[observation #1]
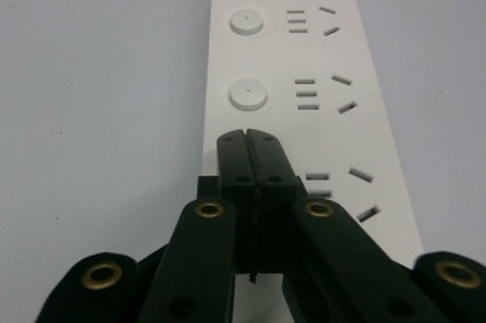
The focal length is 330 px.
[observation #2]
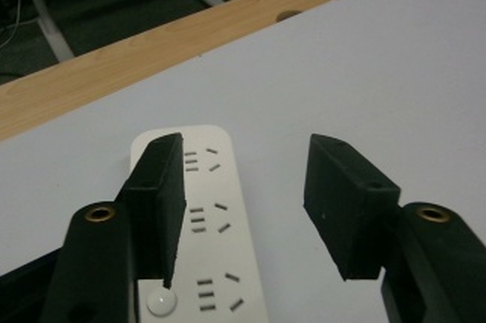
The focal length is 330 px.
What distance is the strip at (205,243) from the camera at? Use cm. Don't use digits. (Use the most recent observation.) eighteen centimetres
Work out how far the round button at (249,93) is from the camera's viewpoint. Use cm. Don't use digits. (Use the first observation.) thirteen centimetres
